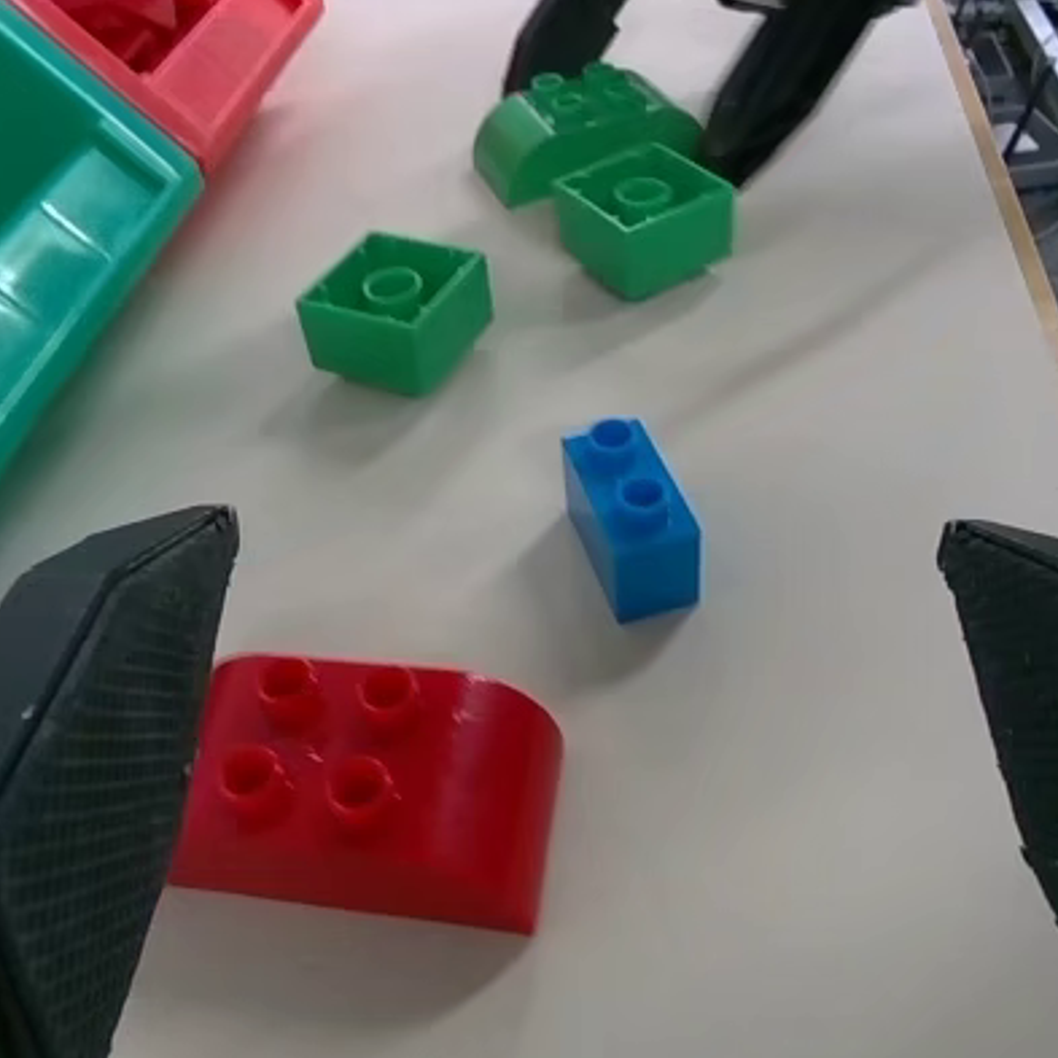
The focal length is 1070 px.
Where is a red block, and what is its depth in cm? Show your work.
Location: (359, 787)
Opposite edges: (352, 909), (386, 666)
Apparent size = √((386 − 352)² + (909 − 666)²) = 245 px
Actual size ≈ 3.3 cm
Depth = focal length × actual size ÷ apparent size = 1070 × 3.3 ÷ 245 = 14.4 cm
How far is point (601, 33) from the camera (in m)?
0.308
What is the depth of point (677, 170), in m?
0.252
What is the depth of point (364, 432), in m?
0.223
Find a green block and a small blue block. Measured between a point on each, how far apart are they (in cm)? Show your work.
Green block: at (399, 310), depth ≈ 23.1 cm
Small blue block: at (628, 507), depth ≈ 17.4 cm
Offset in the image plane ≈ 6.0 cm
Depth offset = 23.1 − 17.4 = 5.7 cm
Distance = √(offset in the image plane² + depth offset²) = √(6.0² + 5.7²) = 8.3 cm
